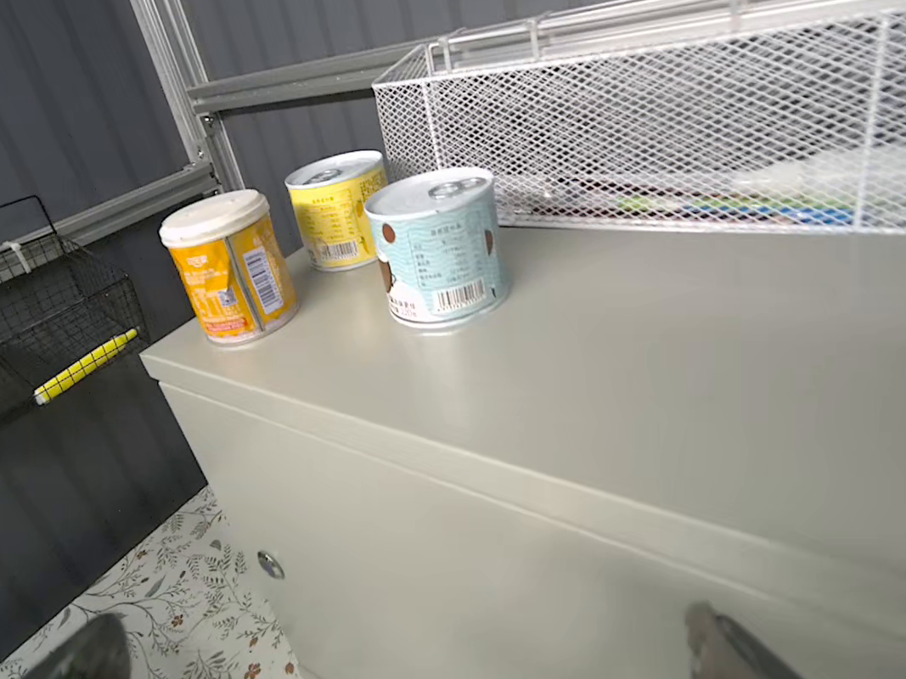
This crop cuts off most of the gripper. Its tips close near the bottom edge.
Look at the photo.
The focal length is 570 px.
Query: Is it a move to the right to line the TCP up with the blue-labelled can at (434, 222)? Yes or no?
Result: yes
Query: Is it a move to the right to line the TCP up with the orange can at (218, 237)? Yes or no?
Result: no
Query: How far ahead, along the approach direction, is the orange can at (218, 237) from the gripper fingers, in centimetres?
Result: 25.3cm
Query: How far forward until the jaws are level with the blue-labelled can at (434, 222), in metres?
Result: 0.223m
